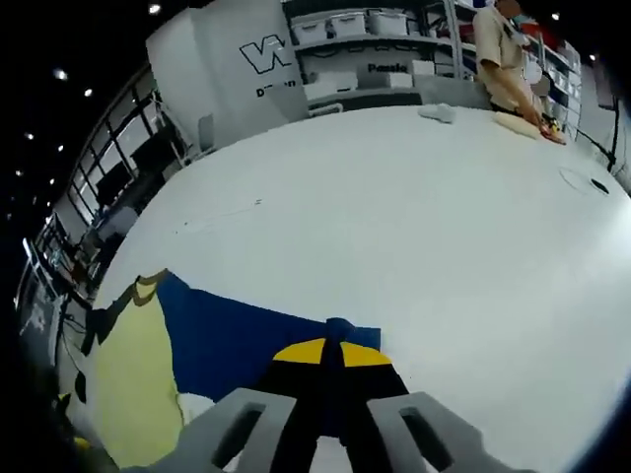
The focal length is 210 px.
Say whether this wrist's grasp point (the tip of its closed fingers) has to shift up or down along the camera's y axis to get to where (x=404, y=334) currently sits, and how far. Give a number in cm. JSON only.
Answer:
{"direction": "down", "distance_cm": 2.2}

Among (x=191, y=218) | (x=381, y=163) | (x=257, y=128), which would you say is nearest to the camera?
(x=381, y=163)

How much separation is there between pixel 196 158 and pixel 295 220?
2376mm

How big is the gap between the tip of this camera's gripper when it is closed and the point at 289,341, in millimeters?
77

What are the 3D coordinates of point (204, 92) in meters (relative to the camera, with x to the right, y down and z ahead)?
(-1.298, -1.642, 1.448)

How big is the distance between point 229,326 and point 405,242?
0.22 m

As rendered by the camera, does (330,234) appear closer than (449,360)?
No

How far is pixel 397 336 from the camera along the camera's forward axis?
6.45 inches

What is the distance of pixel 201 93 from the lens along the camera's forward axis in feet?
4.74

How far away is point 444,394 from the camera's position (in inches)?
4.60

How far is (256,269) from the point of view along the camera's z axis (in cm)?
25.5

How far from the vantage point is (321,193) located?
333mm

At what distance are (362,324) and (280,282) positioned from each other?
4.17 inches

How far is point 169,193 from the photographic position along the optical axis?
0.63 meters

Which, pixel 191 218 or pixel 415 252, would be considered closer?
pixel 415 252

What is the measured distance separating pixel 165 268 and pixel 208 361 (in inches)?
9.61

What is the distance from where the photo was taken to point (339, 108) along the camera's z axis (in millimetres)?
1431

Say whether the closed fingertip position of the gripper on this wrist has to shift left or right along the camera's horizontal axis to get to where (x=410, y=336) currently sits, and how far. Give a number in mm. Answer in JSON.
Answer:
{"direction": "right", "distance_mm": 62}

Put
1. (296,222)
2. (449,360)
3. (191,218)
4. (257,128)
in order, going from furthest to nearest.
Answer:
1. (257,128)
2. (191,218)
3. (296,222)
4. (449,360)

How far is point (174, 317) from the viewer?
0.23m

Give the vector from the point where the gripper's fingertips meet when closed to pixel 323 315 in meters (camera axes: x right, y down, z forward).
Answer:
(-0.014, 0.012, 0.067)

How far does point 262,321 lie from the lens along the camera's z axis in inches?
7.93

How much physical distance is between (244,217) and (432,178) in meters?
0.33

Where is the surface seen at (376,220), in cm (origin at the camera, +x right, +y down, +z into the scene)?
(6.4, -3.5, 26.4)

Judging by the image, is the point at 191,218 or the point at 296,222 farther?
the point at 191,218

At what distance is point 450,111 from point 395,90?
1.40m

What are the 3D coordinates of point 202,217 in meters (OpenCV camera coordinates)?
(-0.272, -0.065, 0.393)
